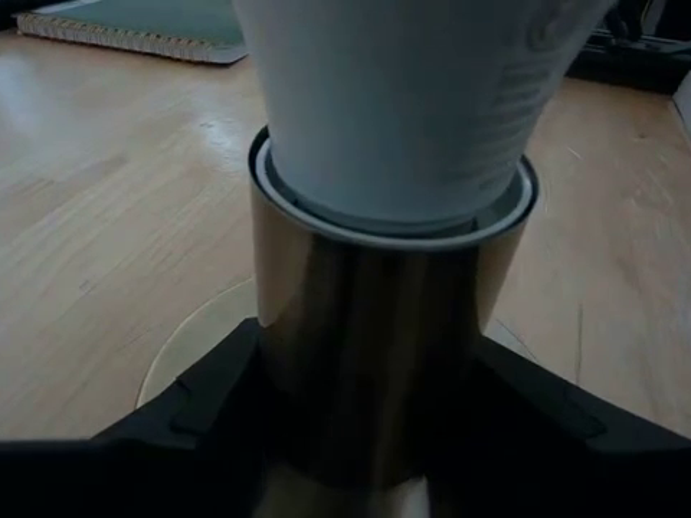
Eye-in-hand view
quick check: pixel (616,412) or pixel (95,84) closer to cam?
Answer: pixel (616,412)
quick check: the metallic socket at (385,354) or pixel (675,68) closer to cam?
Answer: metallic socket at (385,354)
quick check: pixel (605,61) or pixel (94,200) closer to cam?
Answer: pixel (94,200)
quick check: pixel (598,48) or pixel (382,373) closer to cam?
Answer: pixel (382,373)
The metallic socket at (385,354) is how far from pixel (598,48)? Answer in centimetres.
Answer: 36.4
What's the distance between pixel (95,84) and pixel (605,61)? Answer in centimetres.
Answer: 33.9
